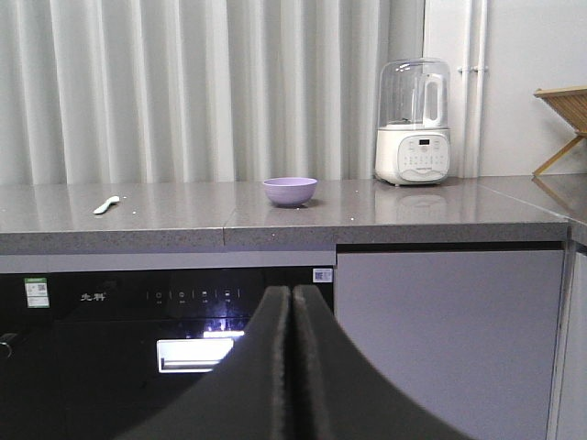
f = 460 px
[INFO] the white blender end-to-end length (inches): 14.2
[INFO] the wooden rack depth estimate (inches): 52.5
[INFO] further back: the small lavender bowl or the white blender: white blender
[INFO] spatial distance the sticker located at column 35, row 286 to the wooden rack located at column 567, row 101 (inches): 57.2
